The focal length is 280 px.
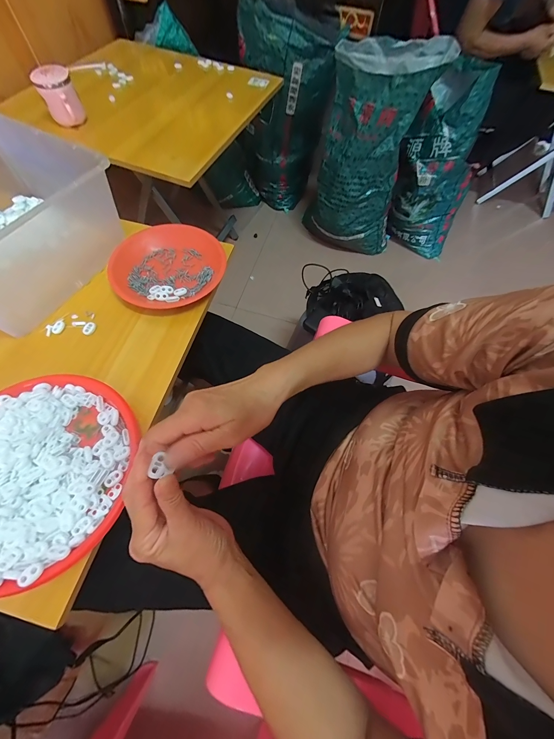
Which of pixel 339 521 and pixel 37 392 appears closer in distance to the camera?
pixel 339 521

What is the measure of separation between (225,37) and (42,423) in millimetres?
1273

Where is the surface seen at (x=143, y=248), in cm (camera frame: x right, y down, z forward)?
(-24.4, -22.2, 50.6)

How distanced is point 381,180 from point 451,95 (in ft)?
0.86

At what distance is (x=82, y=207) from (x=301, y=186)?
96.3 centimetres

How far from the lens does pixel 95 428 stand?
0.38 metres

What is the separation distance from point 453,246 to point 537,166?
0.38 m

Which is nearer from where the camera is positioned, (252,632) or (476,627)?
(476,627)

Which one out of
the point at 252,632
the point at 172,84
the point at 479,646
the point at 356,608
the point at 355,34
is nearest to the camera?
the point at 479,646

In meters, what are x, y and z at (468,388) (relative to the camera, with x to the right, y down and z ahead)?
(0.190, 0.018, 0.273)

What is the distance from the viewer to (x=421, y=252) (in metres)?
1.15

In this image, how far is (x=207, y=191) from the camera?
41.08 inches

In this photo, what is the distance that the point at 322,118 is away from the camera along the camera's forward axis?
91.9 centimetres

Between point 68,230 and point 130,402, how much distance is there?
36.9 centimetres

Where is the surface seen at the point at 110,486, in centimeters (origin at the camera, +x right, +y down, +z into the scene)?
(-20.7, 14.5, 34.3)

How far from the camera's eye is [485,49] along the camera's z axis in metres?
0.76

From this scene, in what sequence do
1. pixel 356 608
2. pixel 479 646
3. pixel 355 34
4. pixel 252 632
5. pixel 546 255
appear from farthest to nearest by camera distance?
pixel 546 255, pixel 355 34, pixel 356 608, pixel 252 632, pixel 479 646

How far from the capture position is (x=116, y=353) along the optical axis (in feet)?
1.45

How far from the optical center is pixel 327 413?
19.78 inches

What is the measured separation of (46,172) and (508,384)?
28.26 inches

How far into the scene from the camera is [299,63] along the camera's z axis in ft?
2.71

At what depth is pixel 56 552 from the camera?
29.7 centimetres

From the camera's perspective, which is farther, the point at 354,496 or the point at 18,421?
the point at 18,421
